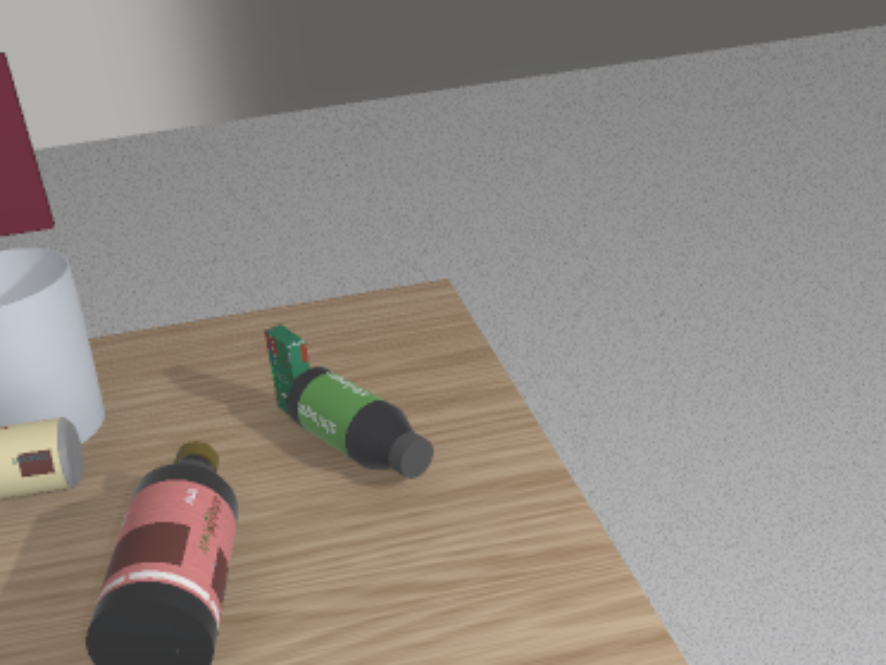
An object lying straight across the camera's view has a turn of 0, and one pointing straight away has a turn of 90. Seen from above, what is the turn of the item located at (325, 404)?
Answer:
47 degrees
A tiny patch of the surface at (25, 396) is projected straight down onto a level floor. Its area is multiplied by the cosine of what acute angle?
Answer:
87 degrees
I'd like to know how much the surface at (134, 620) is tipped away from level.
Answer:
90 degrees
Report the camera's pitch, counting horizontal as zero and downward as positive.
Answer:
27 degrees
